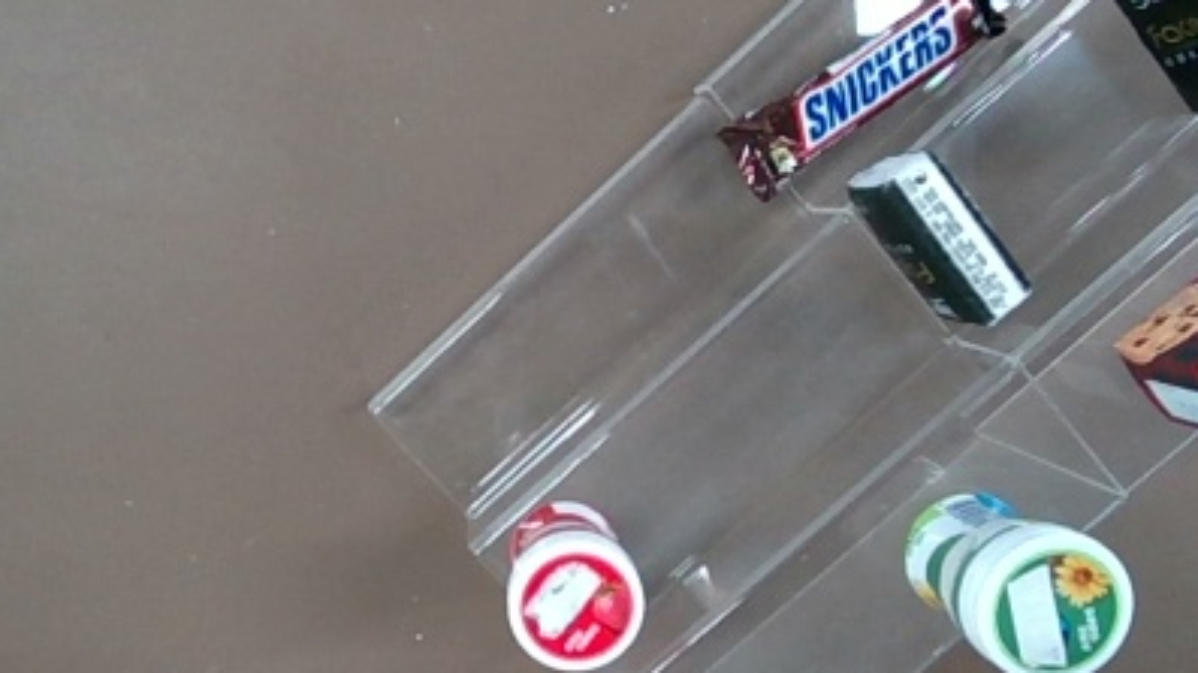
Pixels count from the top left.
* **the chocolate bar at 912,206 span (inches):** 2.8
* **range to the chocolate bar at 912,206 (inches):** 17.0
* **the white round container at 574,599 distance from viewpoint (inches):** 17.5
